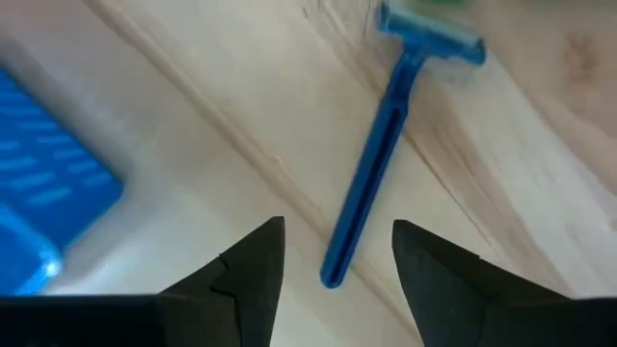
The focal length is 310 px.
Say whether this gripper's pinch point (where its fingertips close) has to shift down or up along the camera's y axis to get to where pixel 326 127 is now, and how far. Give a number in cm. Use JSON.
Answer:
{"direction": "up", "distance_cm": 3.9}

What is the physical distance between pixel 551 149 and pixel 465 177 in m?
0.03

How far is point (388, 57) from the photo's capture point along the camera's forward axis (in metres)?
0.12

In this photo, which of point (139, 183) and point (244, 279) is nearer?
point (244, 279)

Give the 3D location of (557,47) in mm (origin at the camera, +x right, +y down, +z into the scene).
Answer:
(88, -46, 110)

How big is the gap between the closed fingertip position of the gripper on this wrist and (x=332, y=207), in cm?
2.8

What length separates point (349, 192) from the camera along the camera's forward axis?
0.13 m

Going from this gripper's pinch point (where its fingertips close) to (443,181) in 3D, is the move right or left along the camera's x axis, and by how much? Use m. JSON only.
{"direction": "right", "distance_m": 0.045}

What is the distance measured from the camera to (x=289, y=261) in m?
0.15

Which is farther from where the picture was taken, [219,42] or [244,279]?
[219,42]

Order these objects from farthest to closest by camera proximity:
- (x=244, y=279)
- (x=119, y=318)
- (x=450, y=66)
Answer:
(x=450, y=66) → (x=244, y=279) → (x=119, y=318)

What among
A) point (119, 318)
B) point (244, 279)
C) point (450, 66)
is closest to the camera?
point (119, 318)

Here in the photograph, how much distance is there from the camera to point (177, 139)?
13.2 cm

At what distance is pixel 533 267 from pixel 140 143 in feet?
0.59

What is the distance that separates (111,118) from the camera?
132 mm

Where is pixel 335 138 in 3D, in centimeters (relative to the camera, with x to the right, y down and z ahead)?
(1.0, -1.6, 12.8)

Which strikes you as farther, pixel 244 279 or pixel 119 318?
pixel 244 279

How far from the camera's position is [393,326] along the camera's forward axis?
15.2cm

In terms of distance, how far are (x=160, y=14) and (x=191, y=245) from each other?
3.98 inches

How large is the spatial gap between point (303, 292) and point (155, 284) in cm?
7.5

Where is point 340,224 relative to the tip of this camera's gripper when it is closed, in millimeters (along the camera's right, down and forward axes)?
(3, 2, 27)

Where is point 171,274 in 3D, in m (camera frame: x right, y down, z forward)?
(-0.070, 0.049, 0.155)

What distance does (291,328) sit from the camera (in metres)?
0.16

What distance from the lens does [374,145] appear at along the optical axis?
0.409 ft

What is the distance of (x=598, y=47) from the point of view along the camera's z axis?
0.356ft

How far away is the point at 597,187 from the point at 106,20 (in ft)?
0.66

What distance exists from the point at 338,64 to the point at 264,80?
1.15 inches
